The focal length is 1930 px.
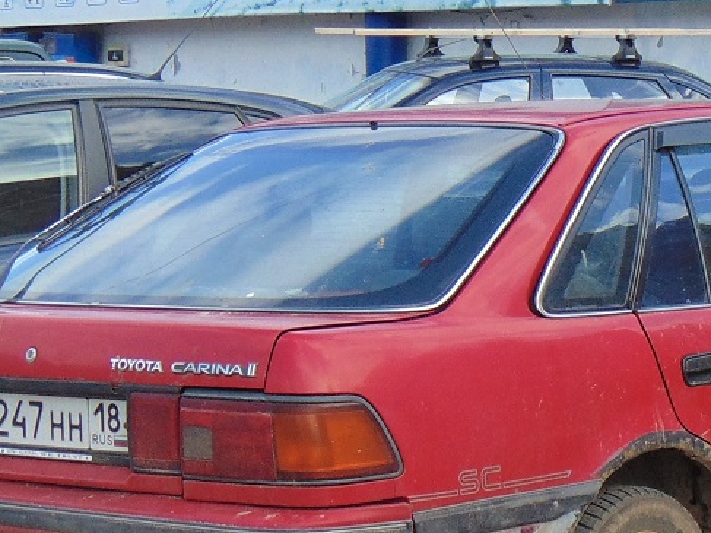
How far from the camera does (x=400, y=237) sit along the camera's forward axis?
482 centimetres

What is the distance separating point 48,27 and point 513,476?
23.1m

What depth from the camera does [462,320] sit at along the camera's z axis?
452cm

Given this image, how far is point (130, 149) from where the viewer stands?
7962mm

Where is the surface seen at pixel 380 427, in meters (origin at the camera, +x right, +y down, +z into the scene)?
(0.05, 0.35, 4.28)

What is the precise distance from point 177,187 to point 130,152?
8.14 ft

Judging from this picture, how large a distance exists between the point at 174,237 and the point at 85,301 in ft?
1.03

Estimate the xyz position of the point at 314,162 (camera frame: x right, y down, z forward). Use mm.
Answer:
(-110, -281, 5285)

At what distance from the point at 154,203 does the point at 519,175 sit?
43.9 inches

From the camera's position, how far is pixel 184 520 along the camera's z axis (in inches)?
170

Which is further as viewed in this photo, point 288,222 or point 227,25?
point 227,25

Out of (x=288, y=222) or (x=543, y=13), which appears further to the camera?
(x=543, y=13)

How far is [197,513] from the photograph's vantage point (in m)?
4.31

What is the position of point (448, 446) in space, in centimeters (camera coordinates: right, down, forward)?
(21, 41, 438)

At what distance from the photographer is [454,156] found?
16.7 ft

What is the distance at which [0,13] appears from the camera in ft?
89.9

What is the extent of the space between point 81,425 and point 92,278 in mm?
637

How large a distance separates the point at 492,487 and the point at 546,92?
8.01 metres

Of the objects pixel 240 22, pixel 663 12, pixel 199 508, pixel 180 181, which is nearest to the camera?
pixel 199 508

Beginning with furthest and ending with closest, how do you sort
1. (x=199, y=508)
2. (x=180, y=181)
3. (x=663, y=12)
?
1. (x=663, y=12)
2. (x=180, y=181)
3. (x=199, y=508)

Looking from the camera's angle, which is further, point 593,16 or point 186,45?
point 186,45

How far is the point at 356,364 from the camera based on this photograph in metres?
4.28

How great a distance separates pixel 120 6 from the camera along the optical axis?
25.3 meters
